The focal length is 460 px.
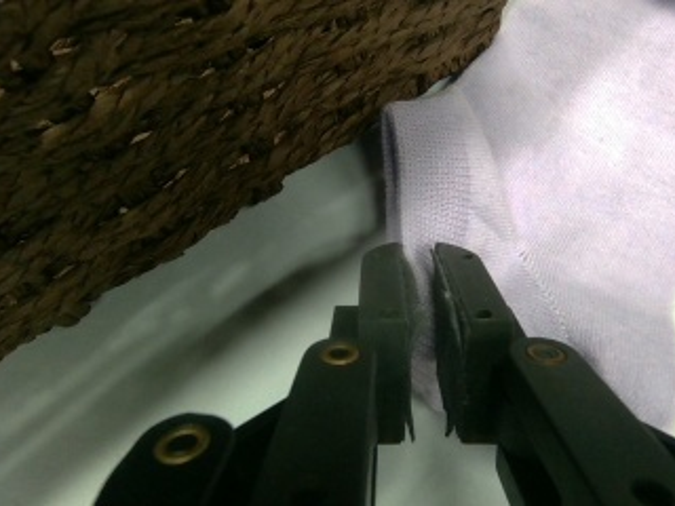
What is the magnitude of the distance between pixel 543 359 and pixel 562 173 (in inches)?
2.36

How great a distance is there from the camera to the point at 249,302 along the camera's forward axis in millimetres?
111

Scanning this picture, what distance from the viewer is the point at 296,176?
0.122 meters

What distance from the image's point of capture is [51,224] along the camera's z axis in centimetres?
8.4

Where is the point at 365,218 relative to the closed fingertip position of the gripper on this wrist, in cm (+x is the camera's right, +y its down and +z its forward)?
(-1.2, -1.5, 0.7)

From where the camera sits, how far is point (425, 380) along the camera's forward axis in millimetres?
87

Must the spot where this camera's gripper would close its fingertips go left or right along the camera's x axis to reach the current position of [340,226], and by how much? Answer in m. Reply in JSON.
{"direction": "left", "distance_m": 0.018}

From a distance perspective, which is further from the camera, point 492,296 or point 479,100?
point 479,100

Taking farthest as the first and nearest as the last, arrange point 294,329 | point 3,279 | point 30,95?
point 294,329, point 3,279, point 30,95

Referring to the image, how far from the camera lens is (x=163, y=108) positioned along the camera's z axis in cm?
8.0

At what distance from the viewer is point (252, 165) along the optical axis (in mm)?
103

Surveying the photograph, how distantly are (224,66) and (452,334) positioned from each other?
61 millimetres

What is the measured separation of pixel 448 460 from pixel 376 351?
45 millimetres

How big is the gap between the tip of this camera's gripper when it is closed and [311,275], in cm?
2.6

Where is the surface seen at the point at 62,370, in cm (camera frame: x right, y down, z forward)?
(-6.1, 2.6, 10.5)

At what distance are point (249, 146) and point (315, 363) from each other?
53mm

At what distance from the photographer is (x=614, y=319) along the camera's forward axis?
92 mm

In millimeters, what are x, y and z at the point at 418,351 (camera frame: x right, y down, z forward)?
(16, 19, 87)

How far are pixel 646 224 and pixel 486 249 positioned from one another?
4.1 cm

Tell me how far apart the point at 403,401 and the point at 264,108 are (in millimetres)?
62

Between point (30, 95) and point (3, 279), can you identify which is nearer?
point (30, 95)

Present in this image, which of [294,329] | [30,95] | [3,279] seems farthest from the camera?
[294,329]

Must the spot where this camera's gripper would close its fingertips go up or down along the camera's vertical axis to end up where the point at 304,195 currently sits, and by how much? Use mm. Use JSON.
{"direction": "up", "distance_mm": 22}

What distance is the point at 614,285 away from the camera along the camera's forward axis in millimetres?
95

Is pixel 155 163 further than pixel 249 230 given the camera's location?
No

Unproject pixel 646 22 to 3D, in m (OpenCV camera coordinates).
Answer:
(0.091, -0.068, 0.126)

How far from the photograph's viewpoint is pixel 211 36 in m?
0.075
